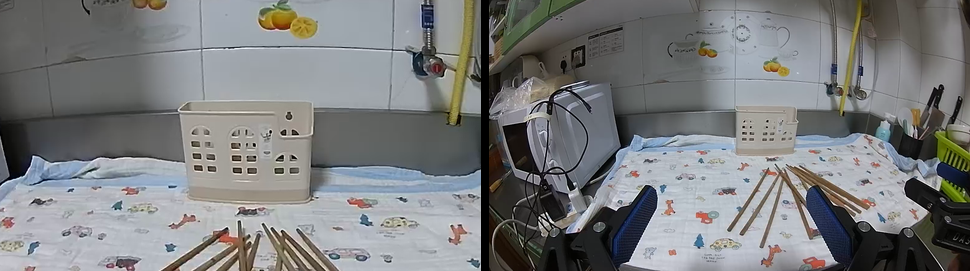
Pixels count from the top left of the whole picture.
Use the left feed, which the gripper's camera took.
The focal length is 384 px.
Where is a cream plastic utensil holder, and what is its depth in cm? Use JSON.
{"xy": [247, 152], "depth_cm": 55.3}
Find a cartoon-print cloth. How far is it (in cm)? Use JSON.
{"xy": [466, 252], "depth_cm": 44.5}
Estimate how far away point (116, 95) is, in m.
0.672
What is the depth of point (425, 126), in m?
0.654
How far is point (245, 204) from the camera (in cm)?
58.1
